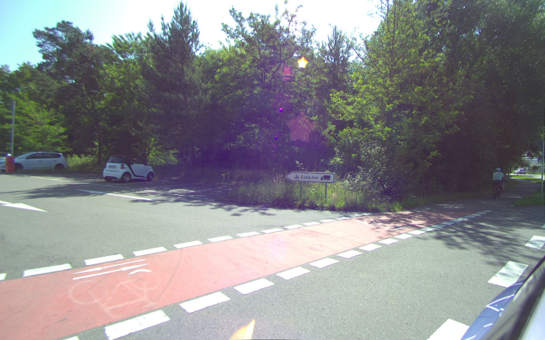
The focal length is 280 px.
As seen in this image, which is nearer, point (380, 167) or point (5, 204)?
point (5, 204)

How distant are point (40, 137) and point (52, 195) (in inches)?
831

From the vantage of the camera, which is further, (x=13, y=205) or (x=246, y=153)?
(x=246, y=153)

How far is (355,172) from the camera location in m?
16.7

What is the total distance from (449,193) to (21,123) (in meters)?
35.7

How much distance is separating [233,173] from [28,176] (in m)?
11.9

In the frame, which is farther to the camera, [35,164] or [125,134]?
[125,134]

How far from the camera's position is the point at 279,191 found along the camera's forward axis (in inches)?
423

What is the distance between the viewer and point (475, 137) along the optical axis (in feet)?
59.8

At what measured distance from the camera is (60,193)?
10939mm

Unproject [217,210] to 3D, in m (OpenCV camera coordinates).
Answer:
(-1.65, 1.35, 9.09)

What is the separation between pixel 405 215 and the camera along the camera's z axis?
29.9 feet

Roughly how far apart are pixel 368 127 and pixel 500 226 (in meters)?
11.4

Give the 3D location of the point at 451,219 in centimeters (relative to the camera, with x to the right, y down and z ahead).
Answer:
(554, 154, 856)

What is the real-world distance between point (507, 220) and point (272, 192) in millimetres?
7616

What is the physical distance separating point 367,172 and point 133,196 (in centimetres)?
1069

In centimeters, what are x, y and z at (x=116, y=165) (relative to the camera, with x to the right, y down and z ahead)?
(-869, -9, 1612)

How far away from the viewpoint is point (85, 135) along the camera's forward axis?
24774 millimetres

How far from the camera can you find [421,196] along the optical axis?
13.7 meters

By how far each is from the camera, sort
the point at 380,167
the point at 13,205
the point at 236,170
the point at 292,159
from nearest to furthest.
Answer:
the point at 13,205 → the point at 380,167 → the point at 236,170 → the point at 292,159

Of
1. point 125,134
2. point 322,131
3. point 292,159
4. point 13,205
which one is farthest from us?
point 125,134

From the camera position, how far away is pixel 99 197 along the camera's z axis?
411 inches

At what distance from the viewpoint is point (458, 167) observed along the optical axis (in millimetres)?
18109
